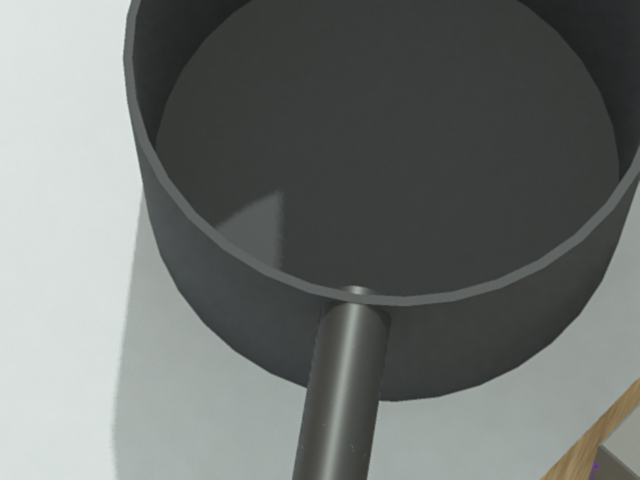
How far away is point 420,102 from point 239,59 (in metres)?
0.064

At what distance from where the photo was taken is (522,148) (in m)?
1.017

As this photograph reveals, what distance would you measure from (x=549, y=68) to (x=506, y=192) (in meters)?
0.049

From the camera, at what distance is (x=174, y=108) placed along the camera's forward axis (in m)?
1.022

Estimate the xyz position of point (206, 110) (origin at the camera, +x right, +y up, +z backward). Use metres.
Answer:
(-0.039, 0.044, -1.022)

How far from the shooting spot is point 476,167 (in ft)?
3.327

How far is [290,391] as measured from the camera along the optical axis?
3.239 feet

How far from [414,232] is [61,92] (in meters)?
0.133

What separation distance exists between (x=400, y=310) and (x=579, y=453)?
11.1cm

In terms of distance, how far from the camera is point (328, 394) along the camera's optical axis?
881 mm

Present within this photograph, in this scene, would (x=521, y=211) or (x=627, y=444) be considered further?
(x=521, y=211)

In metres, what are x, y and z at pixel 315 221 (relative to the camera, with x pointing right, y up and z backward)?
(-0.002, 0.006, -1.006)

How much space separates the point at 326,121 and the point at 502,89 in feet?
0.203

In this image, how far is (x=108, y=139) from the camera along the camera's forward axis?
1.022 m

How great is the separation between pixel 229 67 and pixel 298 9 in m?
0.033

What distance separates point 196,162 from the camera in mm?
1014

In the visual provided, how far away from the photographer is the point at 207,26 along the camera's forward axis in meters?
1.026

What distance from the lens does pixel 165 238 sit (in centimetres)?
96.7

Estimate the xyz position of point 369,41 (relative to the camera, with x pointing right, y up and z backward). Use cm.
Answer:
(1.7, 6.9, -103.2)
